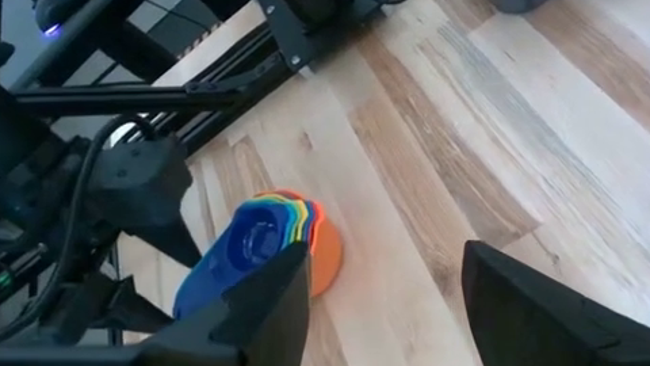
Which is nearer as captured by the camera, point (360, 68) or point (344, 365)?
point (344, 365)

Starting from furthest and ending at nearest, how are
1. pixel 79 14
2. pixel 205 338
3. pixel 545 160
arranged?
1. pixel 79 14
2. pixel 545 160
3. pixel 205 338

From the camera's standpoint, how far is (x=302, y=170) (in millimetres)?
425

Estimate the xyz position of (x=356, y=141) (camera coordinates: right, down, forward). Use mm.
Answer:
(30, -38, 404)

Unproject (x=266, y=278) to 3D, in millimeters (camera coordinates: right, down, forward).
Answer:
(-11, 18, 83)

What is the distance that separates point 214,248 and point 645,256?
0.296m

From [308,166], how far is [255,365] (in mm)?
364

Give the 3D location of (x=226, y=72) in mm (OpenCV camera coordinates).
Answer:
(-116, -131, 531)

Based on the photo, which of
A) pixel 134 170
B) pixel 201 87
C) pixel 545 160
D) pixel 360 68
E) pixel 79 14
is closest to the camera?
pixel 134 170

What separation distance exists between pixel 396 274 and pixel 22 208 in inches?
9.70

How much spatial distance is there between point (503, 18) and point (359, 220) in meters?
0.214

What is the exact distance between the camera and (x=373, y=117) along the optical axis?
40.5 centimetres

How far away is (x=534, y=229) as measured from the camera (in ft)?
0.953

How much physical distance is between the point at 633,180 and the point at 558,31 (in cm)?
13.9

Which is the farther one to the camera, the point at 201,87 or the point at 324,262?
the point at 201,87

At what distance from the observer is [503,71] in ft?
1.155

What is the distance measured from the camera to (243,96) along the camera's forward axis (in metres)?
0.491

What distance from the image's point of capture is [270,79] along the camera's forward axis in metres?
0.487

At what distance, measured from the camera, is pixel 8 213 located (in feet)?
0.881

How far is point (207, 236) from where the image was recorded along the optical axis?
457 mm

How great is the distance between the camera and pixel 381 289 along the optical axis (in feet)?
1.093

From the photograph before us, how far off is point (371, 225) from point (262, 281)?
0.283 m

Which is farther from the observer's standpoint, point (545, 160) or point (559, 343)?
point (545, 160)
